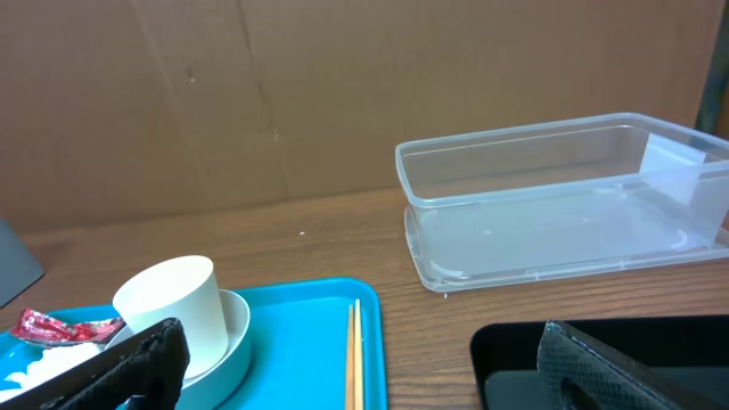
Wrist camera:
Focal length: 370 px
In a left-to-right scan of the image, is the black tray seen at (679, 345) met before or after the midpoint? after
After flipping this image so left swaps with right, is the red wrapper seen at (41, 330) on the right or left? right
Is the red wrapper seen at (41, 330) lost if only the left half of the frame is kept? no
